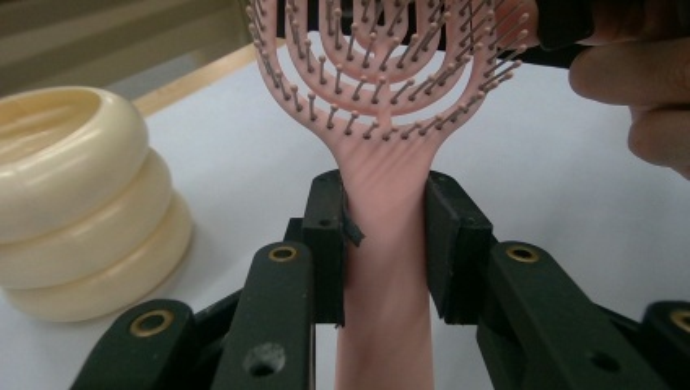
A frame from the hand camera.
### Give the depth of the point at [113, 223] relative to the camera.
~0.172 meters

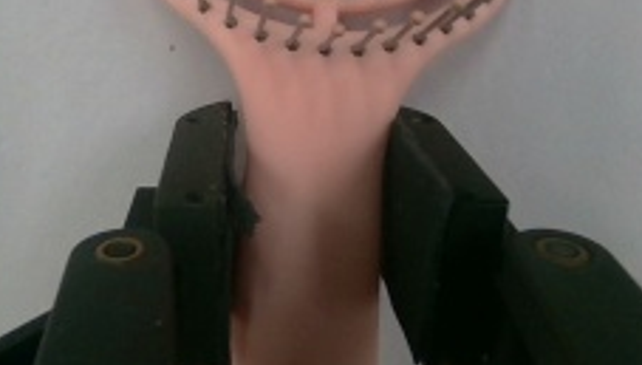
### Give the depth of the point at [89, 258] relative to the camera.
~0.068 meters

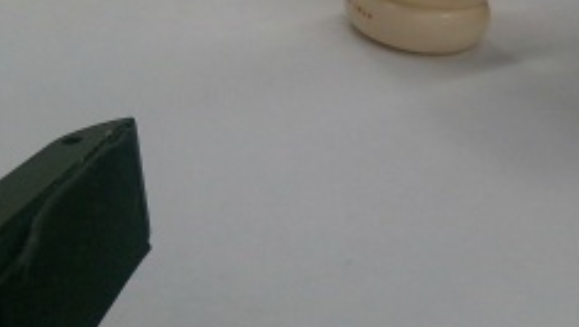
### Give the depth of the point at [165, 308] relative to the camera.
~0.181 meters

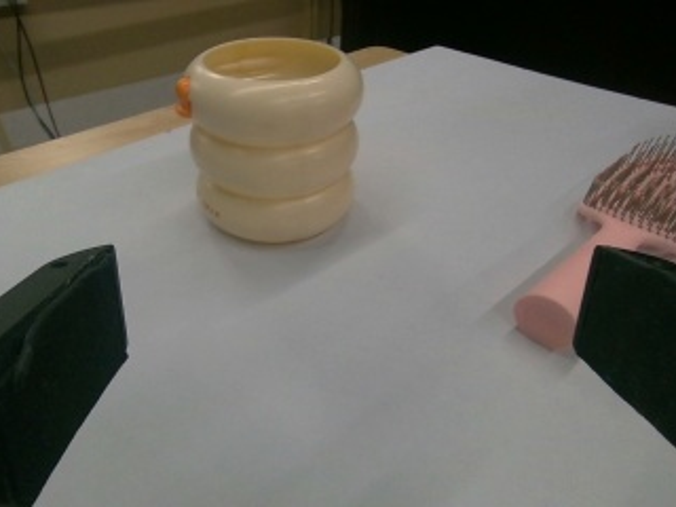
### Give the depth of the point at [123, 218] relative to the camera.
~0.301 meters

